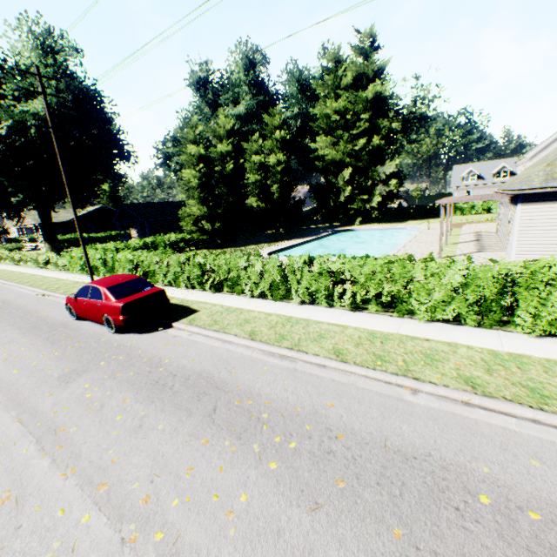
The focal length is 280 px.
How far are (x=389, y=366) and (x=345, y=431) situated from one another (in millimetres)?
2031

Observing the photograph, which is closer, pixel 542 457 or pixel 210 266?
pixel 542 457

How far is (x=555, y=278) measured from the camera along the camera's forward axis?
629 centimetres

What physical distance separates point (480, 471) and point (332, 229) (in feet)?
119

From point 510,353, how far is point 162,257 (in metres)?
14.9

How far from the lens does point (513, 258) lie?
13.9 metres

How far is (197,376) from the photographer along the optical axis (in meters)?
6.52

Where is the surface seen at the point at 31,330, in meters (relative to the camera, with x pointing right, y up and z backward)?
(-9.26, -1.94, -10.45)

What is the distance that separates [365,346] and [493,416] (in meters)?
2.78

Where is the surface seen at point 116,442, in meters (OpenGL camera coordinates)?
(-2.78, -2.81, -4.77)

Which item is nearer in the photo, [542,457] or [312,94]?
[542,457]

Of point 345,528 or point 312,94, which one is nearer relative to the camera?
point 345,528

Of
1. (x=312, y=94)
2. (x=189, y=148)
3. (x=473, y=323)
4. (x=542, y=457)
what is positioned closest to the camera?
(x=542, y=457)

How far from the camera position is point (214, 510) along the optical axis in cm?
354

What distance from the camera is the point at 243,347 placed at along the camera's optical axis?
7711mm

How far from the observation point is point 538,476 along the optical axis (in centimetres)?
361

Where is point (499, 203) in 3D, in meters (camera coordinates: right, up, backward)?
(16.65, 5.68, -21.02)

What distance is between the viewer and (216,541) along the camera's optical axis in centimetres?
321

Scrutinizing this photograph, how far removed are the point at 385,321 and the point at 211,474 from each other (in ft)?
20.1

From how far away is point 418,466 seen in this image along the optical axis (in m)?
3.89

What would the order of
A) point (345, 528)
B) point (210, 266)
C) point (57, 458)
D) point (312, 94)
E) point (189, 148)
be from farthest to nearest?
point (312, 94) → point (189, 148) → point (210, 266) → point (57, 458) → point (345, 528)

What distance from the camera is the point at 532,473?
365 cm

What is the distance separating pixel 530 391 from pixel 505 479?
213cm
